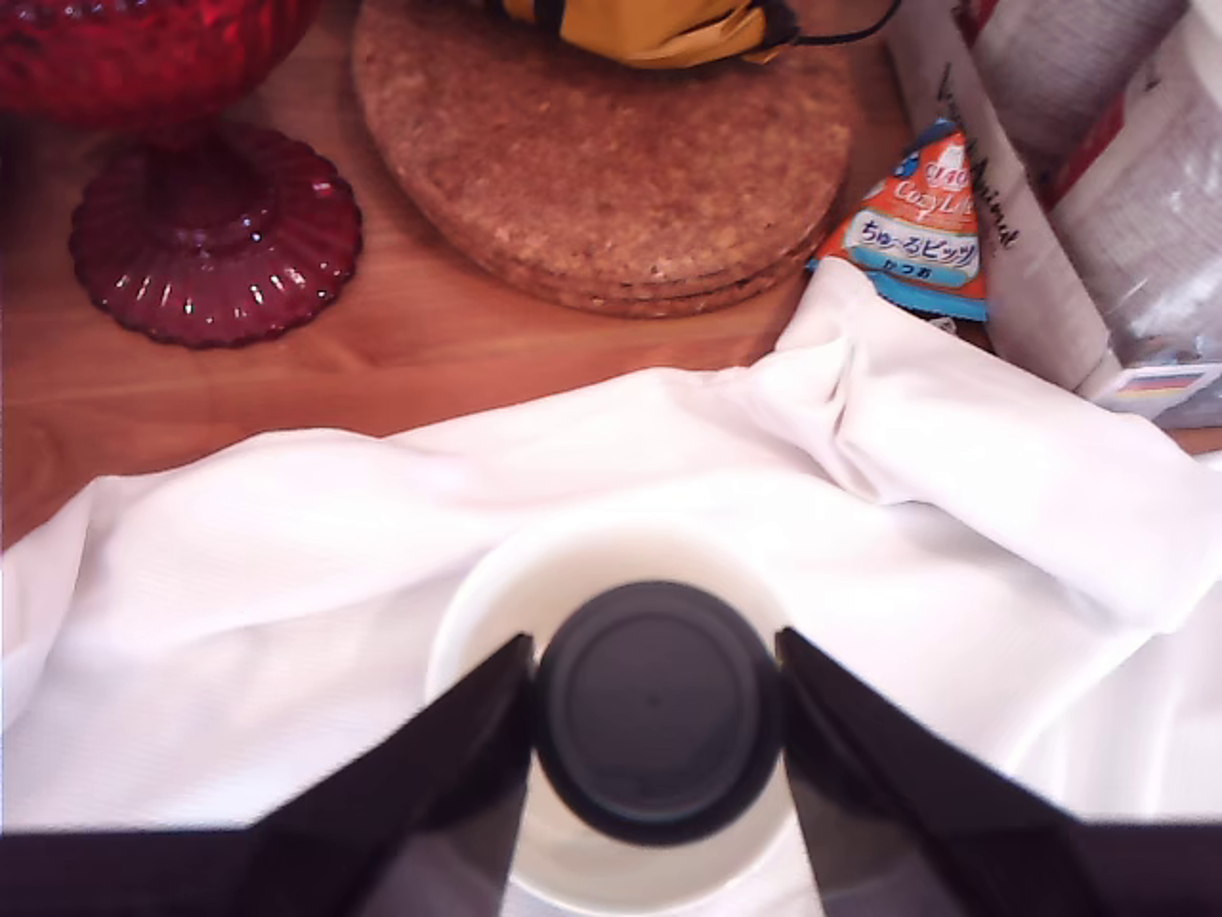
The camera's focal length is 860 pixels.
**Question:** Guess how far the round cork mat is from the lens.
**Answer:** Roughly 0.312 meters from the viewpoint.

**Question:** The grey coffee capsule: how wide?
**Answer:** I'd put it at 0.031 meters.

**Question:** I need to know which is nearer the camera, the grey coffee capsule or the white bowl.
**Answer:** Closer: the grey coffee capsule

